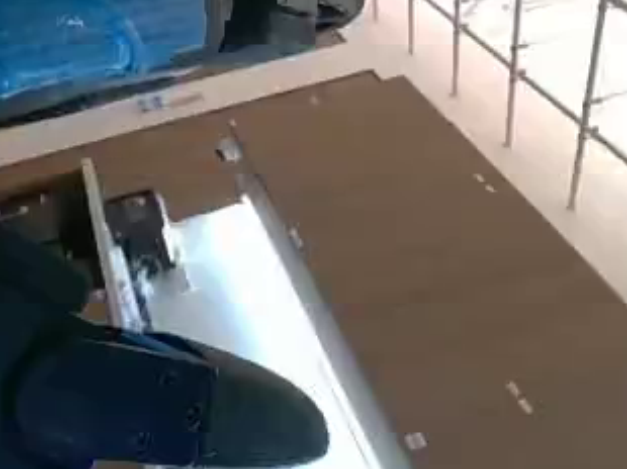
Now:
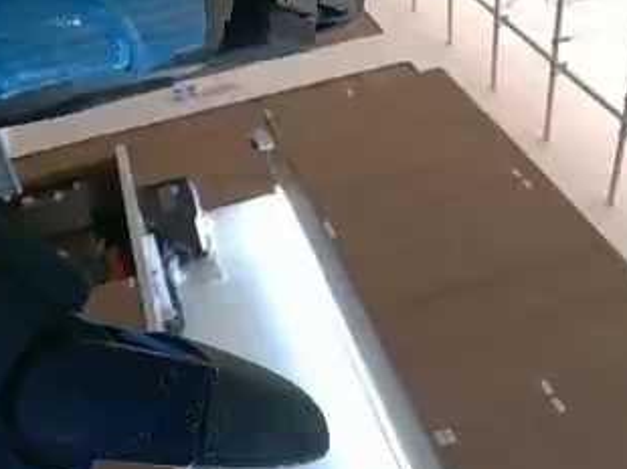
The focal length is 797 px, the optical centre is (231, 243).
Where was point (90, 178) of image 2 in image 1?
[56, 191]
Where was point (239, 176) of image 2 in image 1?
[205, 187]
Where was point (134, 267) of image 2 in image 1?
[102, 280]
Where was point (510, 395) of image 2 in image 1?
[478, 397]
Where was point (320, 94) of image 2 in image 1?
[285, 103]
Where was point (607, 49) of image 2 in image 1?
[564, 55]
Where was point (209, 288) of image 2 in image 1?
[177, 299]
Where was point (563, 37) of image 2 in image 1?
[521, 44]
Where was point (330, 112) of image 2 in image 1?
[295, 121]
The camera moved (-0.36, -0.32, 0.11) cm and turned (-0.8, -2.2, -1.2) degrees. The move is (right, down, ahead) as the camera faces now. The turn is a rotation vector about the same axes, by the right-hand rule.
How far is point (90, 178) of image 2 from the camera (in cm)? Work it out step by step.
In image 1: (56, 191)
Lens distortion: small
Without the rotation = (56, 191) rotated by (0.8, 2.2, 1.2) degrees = (89, 177)
Shift in x = 89 − 90 = -1 px, too small to triangulate
Depth by eye ≈ 338.8 cm
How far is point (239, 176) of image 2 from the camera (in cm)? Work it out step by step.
In image 1: (205, 187)
Lens distortion: small
Without the rotation = (205, 187) rotated by (0.8, 2.2, 1.2) degrees = (237, 176)
Shift in x = 237 − 239 = -2 px, too small to triangulate
Depth by eye ≈ 318.0 cm
